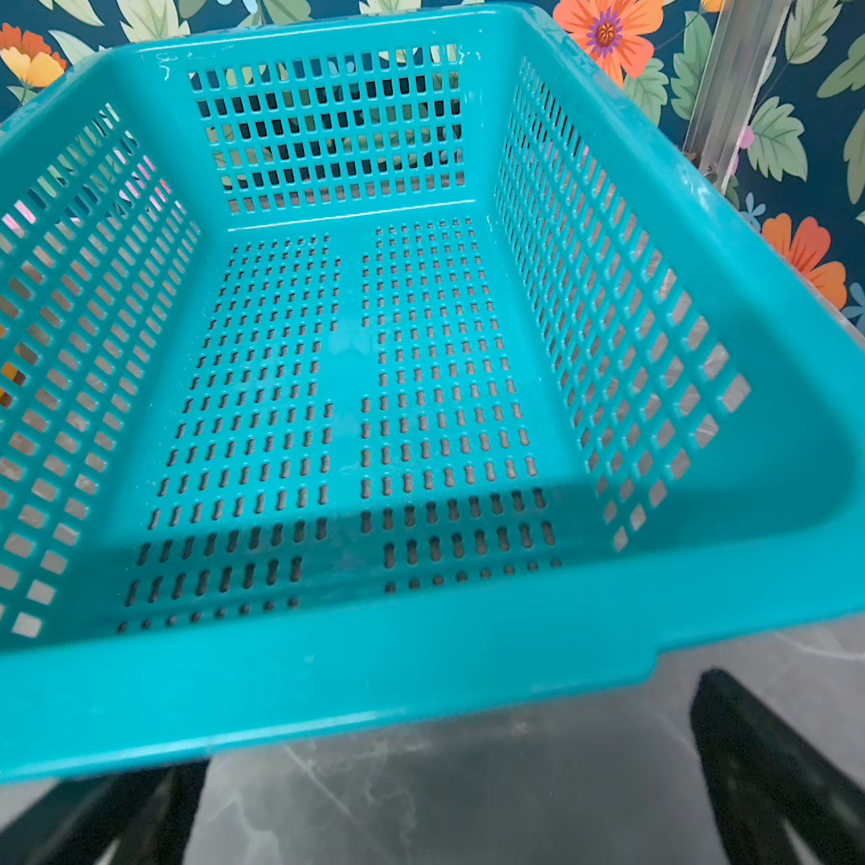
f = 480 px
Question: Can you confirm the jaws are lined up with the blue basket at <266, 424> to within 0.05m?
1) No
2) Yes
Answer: 1) No

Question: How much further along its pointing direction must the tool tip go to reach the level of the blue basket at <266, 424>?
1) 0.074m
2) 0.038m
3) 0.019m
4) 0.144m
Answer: 4) 0.144m

